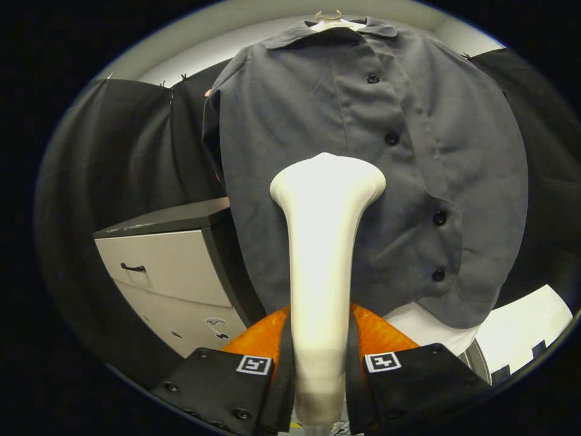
Can you tell how far the shirt seen at 375,157 is from the camera? Tell me briefly. Looks like 18.5 cm.
Can you tell how far pixel 349,218 is from the camera? Tell me briefly. Looks like 13.5 cm.
Can you tell how far pixel 377,97 is from the camera? Tell me briefly. Looks like 16.4 cm.
Can you tell how far pixel 383,121 is from the camera? Tell me briefly. Looks like 17.0 cm.
Can you tell how far pixel 184,104 is from the camera? Tell me briefly. Looks like 87.9 cm.
Can you tell how far pixel 285,248 is from the camera? Tell me briefly. Looks like 21.7 cm.
Estimate depth: pixel 276,301. Answer in a sentence. I'd say 22.6 cm.
Range to pixel 252,191? Tell me briefly. Roughly 21.5 cm from the viewpoint.
